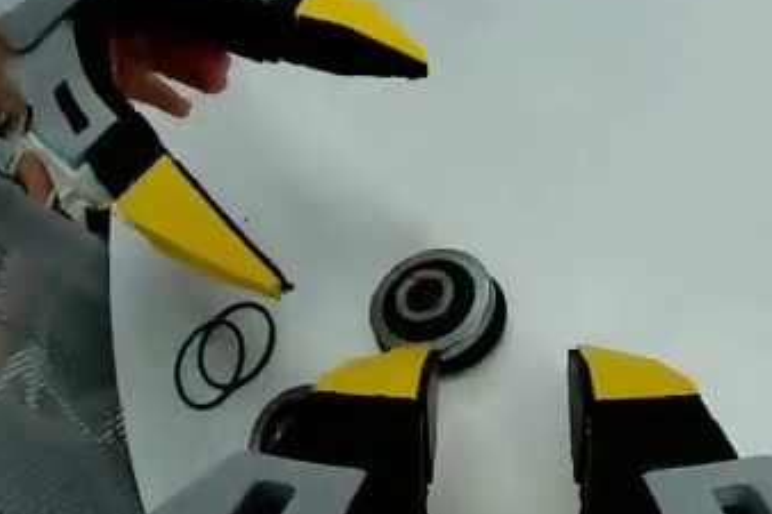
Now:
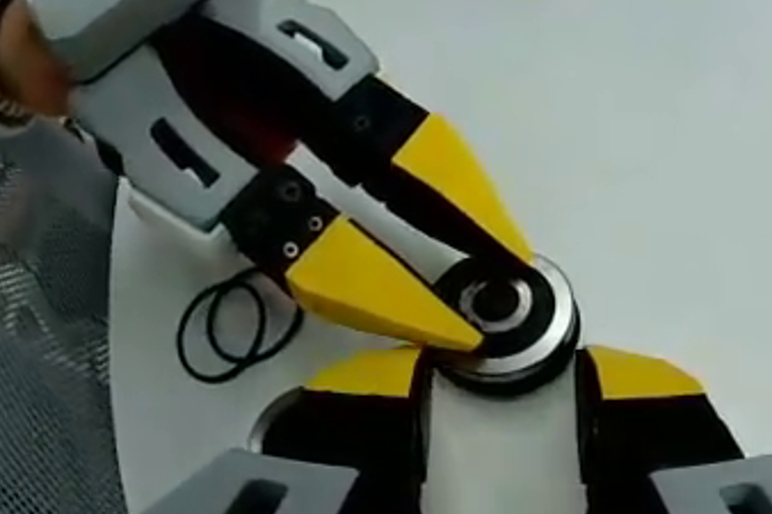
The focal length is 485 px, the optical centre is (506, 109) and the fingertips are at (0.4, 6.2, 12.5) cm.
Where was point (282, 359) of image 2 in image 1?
[262, 380]
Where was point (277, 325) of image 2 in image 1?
[254, 351]
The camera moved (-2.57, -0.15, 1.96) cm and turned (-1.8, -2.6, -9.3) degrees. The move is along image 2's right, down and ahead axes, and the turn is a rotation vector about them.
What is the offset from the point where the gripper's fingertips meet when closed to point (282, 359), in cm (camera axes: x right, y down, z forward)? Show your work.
Match in image 1: (262, 380)
Lens distortion: too large to triangulate
Depth by eye ~ 13.3 cm
Right of the camera ~ -7.5 cm
Down from the camera ~ 8.3 cm
Offset = (right, down, depth) - fingertips = (-7.5, 8.3, 13.3) - (0.4, 6.2, 12.5) = (-7.9, 2.1, 0.8) cm
Between the fingers? no
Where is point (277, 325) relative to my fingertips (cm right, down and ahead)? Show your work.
Match in image 1: (254, 351)
Lens distortion: too large to triangulate
Depth by eye ~ 14.4 cm
Right of the camera ~ -8.0 cm
Down from the camera ~ 7.6 cm
Offset = (right, down, depth) - fingertips = (-8.0, 7.6, 14.4) - (0.4, 6.2, 12.5) = (-8.4, 1.4, 1.9) cm
Between the fingers? no
